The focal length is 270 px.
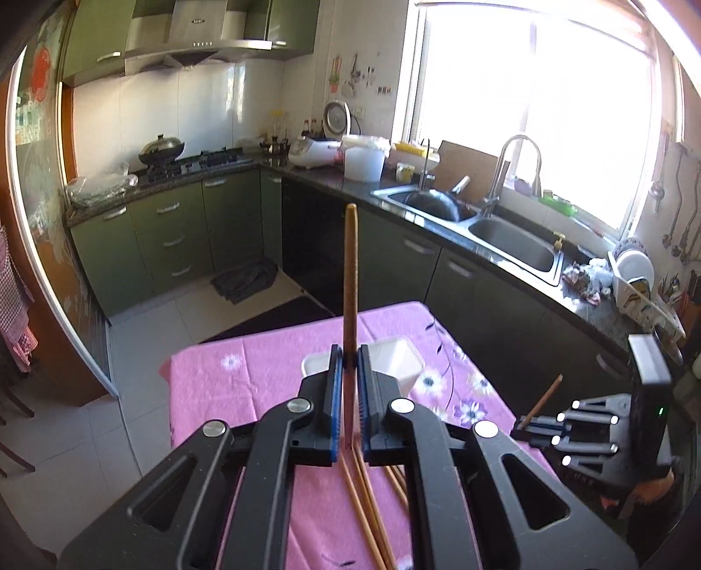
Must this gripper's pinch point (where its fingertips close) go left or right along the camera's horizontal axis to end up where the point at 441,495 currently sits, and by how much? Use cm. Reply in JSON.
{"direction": "right", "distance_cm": 2.2}

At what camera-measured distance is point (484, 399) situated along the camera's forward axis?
1.480ft

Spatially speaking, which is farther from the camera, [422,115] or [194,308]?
[194,308]

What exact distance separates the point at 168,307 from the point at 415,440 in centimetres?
190.8

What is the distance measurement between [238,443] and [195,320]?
1696mm

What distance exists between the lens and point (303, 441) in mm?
67

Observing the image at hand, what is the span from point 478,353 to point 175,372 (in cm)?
93.7

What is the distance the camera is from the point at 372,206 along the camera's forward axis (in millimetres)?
1021

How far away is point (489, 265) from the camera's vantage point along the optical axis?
74.3 cm

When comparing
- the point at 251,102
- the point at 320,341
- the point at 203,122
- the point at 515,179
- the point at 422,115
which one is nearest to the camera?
the point at 320,341

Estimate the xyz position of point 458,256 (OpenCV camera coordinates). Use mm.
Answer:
(359, -101, 825)

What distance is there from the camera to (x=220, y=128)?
1.674 metres

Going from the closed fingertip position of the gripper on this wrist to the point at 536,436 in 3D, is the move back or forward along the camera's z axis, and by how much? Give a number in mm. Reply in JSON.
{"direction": "forward", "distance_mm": 44}

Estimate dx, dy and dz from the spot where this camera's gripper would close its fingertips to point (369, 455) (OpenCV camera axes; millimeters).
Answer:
(7, 15, -62)

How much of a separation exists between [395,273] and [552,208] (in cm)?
82.5

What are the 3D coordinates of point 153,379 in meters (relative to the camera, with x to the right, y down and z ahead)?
(-1.032, 0.486, 1.096)

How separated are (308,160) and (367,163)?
1.179ft

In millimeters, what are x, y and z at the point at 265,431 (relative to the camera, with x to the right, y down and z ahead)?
(-23, 40, 66)

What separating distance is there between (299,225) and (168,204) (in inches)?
31.95

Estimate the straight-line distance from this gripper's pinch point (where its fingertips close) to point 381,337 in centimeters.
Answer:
44.9

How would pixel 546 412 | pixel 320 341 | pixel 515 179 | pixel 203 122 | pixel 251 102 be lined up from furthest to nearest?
1. pixel 251 102
2. pixel 203 122
3. pixel 515 179
4. pixel 546 412
5. pixel 320 341

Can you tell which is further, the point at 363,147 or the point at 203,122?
the point at 203,122

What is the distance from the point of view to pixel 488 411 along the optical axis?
429 millimetres

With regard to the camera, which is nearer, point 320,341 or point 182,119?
point 320,341

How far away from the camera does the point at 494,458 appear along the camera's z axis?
49 millimetres

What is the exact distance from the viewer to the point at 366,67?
130.2 centimetres

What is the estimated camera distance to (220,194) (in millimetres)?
1482
